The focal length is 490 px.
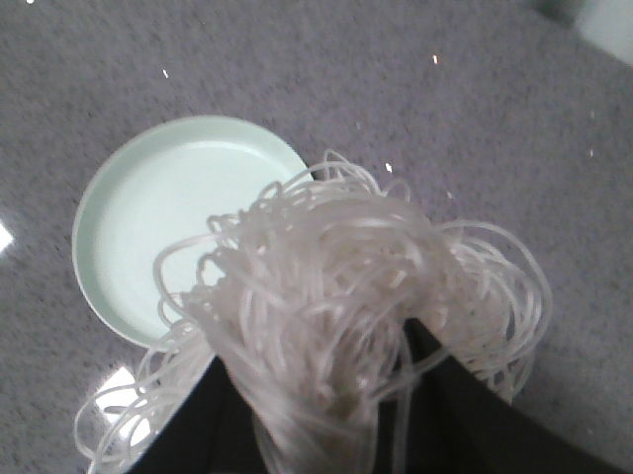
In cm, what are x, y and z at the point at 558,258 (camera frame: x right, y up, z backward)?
(18.0, -2.4, -36.1)

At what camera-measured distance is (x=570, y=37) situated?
0.448 meters

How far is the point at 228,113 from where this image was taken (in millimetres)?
429

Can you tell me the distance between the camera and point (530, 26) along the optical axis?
455 mm

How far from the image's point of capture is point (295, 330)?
0.332ft

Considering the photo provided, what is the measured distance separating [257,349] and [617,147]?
0.405 metres

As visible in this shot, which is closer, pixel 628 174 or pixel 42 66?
pixel 628 174

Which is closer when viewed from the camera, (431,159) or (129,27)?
(431,159)

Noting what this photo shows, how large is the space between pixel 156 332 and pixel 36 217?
0.482ft

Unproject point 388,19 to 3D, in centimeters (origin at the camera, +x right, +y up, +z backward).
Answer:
(7.1, 19.6, -46.6)

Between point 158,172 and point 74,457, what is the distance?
0.214 metres

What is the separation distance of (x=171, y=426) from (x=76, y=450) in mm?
301

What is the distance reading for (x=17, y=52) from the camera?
46.9 centimetres

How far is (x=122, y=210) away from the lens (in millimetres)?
389

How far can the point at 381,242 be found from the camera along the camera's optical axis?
113 millimetres

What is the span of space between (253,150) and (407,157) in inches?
5.03

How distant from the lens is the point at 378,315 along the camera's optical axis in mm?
103

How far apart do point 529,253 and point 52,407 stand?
352mm

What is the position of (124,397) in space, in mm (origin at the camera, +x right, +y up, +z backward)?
(-128, -117, -333)

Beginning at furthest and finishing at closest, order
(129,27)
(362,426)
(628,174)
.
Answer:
(129,27)
(628,174)
(362,426)

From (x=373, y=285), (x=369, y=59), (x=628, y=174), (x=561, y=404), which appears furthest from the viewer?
(x=369, y=59)

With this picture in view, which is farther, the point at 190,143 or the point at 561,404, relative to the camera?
the point at 190,143

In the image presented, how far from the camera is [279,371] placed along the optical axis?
9.4 cm
